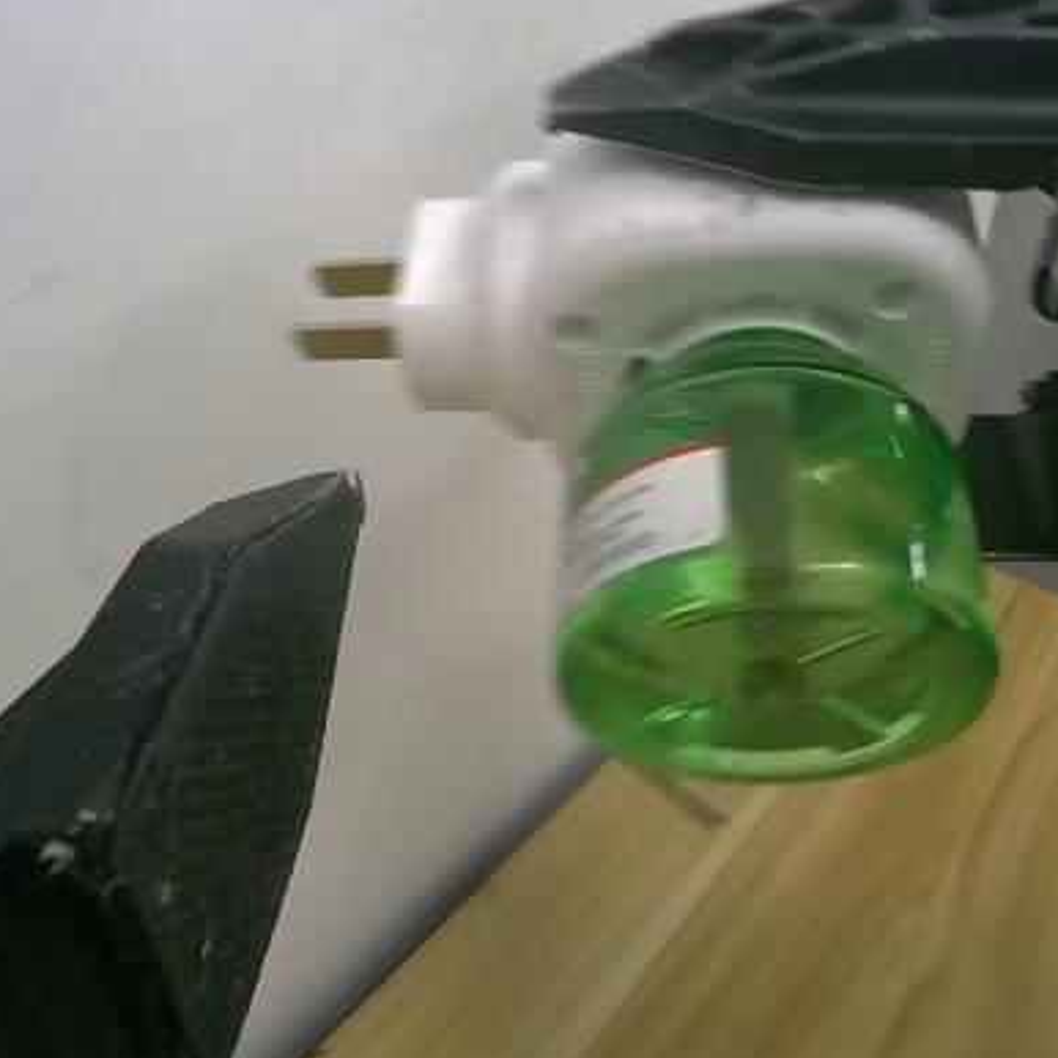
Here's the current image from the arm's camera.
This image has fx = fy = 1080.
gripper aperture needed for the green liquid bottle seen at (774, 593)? 3.6 cm.
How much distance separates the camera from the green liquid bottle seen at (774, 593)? 8.8 cm.
